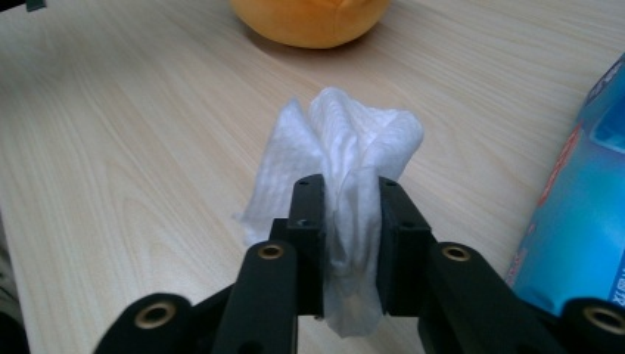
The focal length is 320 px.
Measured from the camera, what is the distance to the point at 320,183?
94mm

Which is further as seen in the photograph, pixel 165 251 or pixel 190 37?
pixel 190 37

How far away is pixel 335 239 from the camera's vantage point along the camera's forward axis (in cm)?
8.6

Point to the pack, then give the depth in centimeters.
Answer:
[582, 183], 11.4 centimeters

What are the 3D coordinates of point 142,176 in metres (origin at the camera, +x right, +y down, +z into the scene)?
(-0.113, 0.000, 0.212)

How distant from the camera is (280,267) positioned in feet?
0.199

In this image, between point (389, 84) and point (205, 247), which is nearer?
point (205, 247)

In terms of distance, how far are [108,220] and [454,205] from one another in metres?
0.203

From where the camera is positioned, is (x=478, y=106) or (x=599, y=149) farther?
(x=478, y=106)

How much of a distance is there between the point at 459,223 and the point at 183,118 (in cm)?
20.1

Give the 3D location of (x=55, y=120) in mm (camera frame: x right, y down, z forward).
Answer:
(-209, -46, 258)

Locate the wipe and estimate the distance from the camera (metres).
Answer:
(347, 140), 0.111 metres

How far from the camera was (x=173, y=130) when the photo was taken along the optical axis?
0.235 metres

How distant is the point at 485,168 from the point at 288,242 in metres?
0.160

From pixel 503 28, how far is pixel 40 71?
1.396 ft

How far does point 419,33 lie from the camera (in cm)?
27.8

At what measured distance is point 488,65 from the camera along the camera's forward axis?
242 millimetres

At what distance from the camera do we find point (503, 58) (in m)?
0.246

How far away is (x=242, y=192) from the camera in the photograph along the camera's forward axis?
0.195 m
